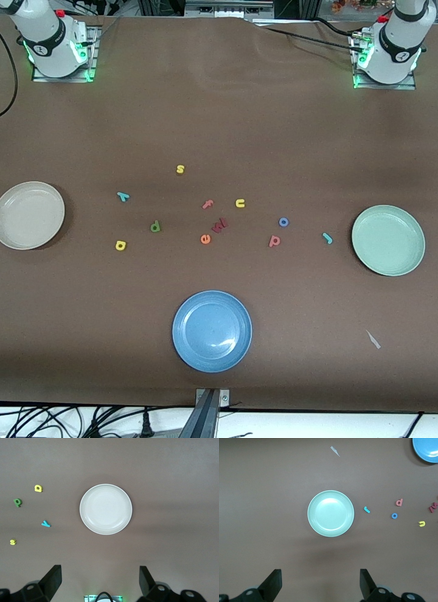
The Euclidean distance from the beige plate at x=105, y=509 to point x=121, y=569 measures 29.9 cm.
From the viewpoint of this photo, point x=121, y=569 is 61.8 cm away.
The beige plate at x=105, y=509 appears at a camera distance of 52.1 cm.
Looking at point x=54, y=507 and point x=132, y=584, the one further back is point x=132, y=584.
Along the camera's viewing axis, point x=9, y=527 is 55.7 cm out.
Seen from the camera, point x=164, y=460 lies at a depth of 46.3 cm.
